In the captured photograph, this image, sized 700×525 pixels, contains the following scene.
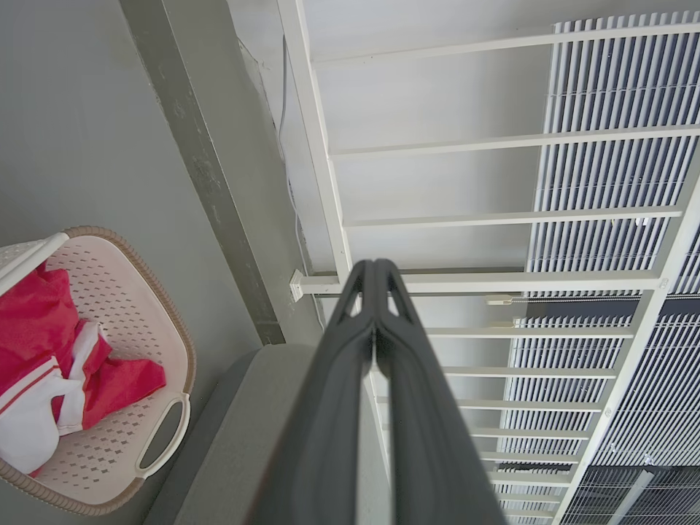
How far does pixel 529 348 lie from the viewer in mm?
1165

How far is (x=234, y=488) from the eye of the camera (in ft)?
1.79

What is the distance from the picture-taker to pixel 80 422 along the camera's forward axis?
1.429ft

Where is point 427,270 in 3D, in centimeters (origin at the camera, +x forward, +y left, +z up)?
(119.2, -26.2, -2.7)

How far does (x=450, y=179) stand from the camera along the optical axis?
1032 mm

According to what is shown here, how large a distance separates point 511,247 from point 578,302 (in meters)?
0.26

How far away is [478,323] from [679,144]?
74.8cm

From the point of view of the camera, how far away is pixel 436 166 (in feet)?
3.34

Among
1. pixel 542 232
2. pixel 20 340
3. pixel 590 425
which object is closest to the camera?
pixel 20 340

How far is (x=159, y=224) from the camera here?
2.116ft

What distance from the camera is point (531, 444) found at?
1436 mm

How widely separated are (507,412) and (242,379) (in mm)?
1090

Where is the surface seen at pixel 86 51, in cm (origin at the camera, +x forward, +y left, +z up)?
(50.4, 38.7, 31.0)

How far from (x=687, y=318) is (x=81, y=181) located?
5.017 feet

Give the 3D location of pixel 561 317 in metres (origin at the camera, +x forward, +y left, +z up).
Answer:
(1.090, -0.661, -0.172)

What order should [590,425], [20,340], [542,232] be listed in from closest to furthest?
1. [20,340]
2. [542,232]
3. [590,425]

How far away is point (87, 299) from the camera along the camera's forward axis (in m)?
0.46

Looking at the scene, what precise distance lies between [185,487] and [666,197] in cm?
112.9

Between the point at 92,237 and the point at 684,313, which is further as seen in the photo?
the point at 684,313

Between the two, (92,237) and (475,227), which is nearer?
(92,237)

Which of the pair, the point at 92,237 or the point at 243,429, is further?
the point at 243,429

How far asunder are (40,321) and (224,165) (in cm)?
46.3

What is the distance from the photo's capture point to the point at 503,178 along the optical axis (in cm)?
100.3
